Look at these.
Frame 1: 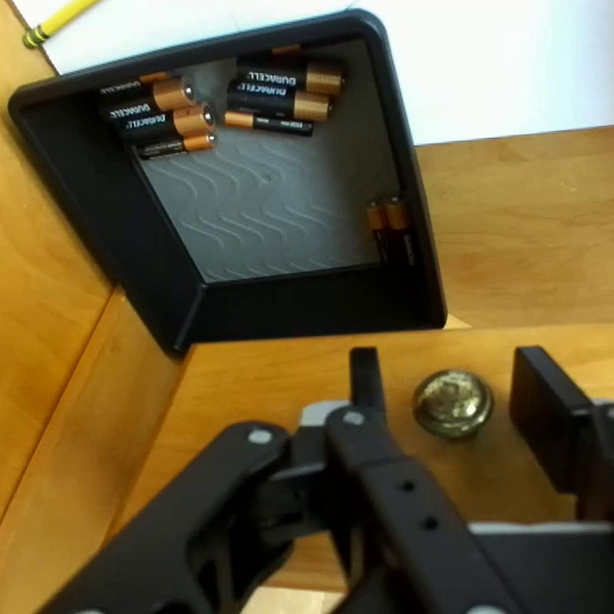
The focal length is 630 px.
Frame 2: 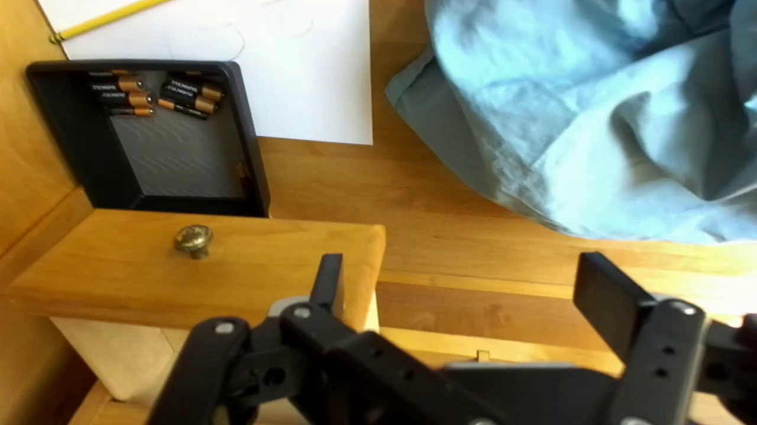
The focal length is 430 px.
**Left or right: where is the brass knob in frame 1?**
Right.

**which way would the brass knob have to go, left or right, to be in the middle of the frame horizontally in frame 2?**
Right.

